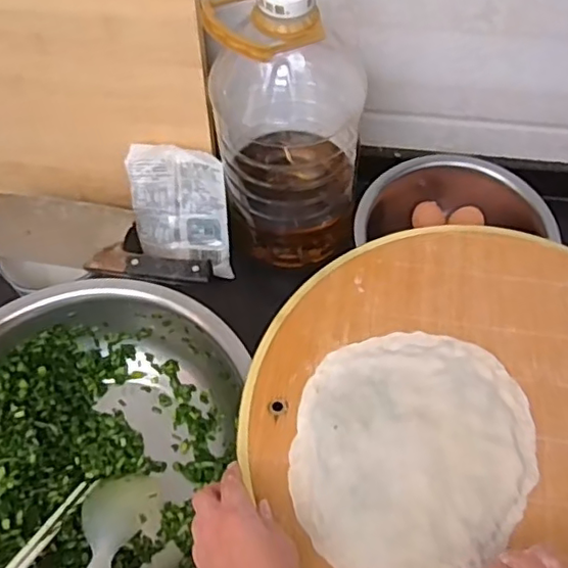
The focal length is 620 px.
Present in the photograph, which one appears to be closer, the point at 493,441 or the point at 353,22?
the point at 493,441

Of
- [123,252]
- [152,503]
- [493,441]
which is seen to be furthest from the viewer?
[123,252]

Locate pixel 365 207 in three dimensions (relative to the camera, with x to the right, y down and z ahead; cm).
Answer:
(9.7, -9.0, 73.1)

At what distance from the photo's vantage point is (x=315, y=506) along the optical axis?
0.53 metres

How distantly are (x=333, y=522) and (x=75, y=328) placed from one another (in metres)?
0.36

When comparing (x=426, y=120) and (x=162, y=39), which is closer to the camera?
(x=162, y=39)

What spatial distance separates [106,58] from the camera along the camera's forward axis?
2.180ft

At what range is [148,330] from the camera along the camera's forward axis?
2.284 ft

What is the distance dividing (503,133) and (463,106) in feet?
0.22

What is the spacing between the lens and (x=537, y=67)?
690 mm

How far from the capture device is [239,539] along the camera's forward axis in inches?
18.22

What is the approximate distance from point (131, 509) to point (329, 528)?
209 millimetres

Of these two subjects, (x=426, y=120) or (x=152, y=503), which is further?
(x=426, y=120)

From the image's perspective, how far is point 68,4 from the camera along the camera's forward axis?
2.067 ft

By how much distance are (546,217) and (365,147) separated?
24.6 centimetres

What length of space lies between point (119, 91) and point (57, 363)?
309 mm

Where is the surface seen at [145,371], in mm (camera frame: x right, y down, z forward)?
(-160, 102, 723)

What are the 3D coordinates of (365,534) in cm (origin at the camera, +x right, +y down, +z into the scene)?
(6.8, 21.0, 51.2)

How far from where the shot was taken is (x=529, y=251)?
66.3cm

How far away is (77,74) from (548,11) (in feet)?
1.65

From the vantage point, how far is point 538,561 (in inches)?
18.09

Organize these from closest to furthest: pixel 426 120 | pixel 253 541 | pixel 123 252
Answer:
pixel 253 541, pixel 123 252, pixel 426 120

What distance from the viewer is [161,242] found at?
0.77m
